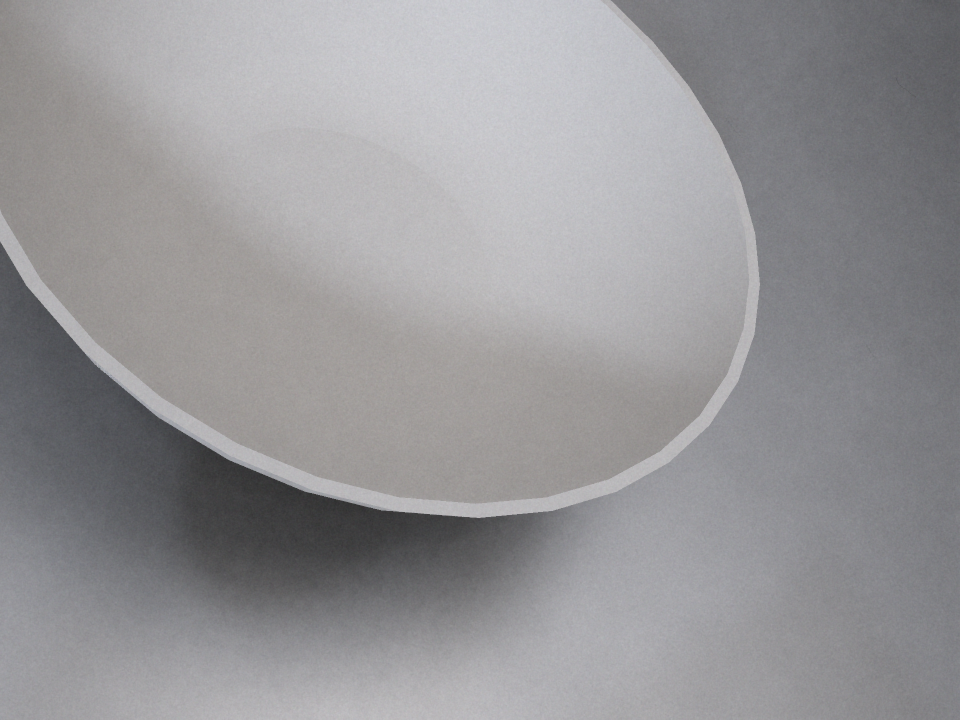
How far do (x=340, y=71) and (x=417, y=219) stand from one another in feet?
0.16

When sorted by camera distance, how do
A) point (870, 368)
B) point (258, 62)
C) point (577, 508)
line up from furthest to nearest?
point (870, 368), point (258, 62), point (577, 508)

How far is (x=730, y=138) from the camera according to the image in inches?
16.70

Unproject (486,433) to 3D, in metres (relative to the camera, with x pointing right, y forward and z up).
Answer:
(0.002, 0.308, -0.017)

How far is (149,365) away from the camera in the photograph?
0.27 m

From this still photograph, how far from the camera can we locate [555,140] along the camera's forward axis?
0.36 meters

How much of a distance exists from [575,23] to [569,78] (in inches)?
0.59

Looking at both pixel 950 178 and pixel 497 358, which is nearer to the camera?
pixel 497 358

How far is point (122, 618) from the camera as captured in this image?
262 millimetres

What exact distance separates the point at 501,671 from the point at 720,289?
108mm

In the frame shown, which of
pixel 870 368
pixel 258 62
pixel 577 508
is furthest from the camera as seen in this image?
pixel 870 368

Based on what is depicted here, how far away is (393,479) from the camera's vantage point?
0.914ft

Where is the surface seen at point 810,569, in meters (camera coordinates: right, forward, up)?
(0.086, 0.339, -0.054)

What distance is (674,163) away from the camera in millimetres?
348

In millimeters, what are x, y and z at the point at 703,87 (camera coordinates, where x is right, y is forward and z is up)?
(74, 433, 90)

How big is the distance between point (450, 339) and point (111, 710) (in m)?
0.12

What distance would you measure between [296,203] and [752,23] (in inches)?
8.33

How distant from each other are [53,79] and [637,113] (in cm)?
15.1

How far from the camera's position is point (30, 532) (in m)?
0.26

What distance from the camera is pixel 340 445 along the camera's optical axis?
0.29 metres

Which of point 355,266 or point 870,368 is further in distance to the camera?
point 870,368

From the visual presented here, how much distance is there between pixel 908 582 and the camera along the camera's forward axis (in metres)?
0.35

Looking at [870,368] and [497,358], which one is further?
[870,368]
